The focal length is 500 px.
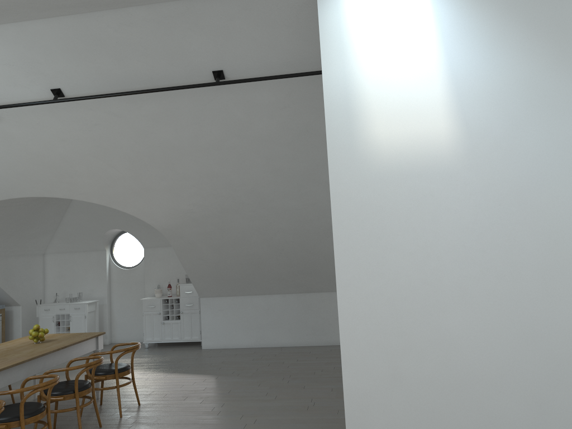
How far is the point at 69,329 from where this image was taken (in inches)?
370

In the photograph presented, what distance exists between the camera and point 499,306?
3418mm

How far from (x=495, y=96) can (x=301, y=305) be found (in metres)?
5.88

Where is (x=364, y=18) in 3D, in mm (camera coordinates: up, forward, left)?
(1368, 3733, -592)

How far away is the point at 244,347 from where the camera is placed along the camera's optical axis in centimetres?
876

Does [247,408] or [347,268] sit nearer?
[347,268]

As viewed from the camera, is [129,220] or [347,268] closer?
[347,268]

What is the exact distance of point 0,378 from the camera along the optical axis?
4.50 meters

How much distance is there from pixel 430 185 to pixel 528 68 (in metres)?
1.08

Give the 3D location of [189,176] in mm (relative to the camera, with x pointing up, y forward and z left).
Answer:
(304, 6581, 1281)

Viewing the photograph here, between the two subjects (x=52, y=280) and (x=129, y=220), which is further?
(x=52, y=280)

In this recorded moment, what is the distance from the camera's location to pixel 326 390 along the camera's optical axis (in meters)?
5.94

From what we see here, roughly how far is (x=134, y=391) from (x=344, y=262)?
164 inches

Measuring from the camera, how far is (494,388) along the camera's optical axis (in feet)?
11.1

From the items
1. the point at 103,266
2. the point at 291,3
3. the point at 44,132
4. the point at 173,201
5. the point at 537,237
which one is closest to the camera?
the point at 537,237

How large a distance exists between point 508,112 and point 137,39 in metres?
3.63

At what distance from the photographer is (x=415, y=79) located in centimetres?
364

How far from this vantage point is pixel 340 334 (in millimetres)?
3559

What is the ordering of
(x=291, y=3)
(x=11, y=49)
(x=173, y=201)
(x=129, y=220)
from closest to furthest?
(x=291, y=3) → (x=11, y=49) → (x=173, y=201) → (x=129, y=220)

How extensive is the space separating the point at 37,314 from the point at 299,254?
5476mm

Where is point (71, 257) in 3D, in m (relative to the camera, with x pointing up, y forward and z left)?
(-1.19, 10.17, 4.40)

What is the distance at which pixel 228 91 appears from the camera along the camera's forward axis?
552 cm

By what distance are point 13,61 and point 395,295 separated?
4670 mm
